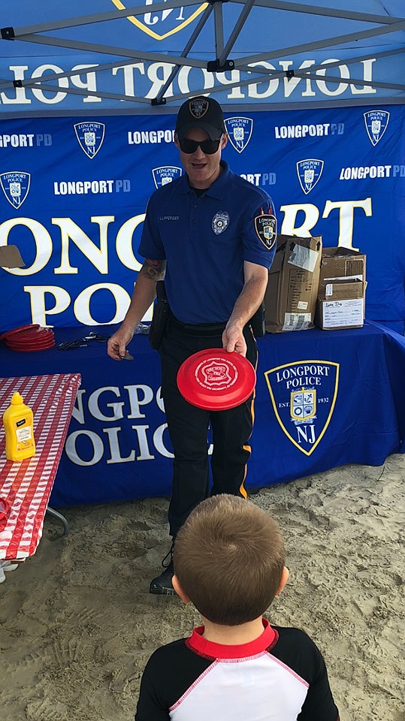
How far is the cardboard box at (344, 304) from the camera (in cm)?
353.1
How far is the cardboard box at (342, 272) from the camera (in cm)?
354.5
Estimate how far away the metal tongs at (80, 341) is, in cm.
346.7
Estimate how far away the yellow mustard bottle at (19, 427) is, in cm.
195.3
